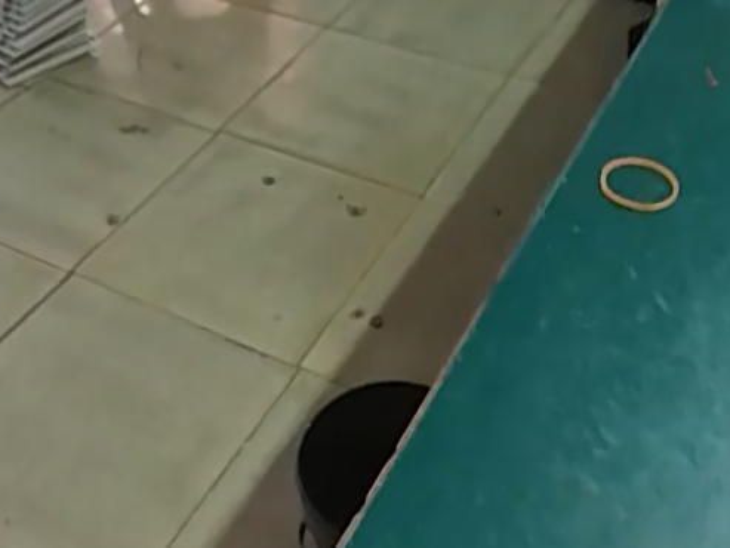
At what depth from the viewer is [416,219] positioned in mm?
1295

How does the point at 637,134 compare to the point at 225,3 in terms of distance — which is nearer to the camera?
the point at 637,134

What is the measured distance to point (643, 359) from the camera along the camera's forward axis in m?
0.320

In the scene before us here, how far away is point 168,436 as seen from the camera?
43.66 inches

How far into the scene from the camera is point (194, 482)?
42.08 inches

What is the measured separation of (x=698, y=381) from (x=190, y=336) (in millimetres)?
951

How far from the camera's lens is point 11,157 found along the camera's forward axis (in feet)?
4.866

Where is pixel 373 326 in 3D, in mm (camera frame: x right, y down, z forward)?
(12, 70, 1207)

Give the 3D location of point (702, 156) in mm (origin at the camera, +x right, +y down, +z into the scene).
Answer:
(143, -50, 387)

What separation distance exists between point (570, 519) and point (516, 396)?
0.044 m

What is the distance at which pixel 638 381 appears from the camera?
0.312 meters

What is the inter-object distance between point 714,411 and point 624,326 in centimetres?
4.2

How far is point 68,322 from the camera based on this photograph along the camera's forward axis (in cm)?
124.7

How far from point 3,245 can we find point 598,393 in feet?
3.771

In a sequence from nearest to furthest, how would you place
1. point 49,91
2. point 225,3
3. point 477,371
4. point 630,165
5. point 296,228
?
point 477,371
point 630,165
point 296,228
point 49,91
point 225,3

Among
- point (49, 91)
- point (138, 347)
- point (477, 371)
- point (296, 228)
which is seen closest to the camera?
point (477, 371)

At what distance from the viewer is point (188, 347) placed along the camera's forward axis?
1.199 metres

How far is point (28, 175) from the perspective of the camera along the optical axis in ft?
4.755

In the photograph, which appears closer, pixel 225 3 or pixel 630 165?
pixel 630 165

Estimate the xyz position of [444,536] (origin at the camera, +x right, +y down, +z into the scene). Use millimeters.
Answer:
(24, 81, 279)

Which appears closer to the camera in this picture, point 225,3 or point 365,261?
point 365,261

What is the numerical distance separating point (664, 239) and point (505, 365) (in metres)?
0.095

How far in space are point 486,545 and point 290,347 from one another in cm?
92.3
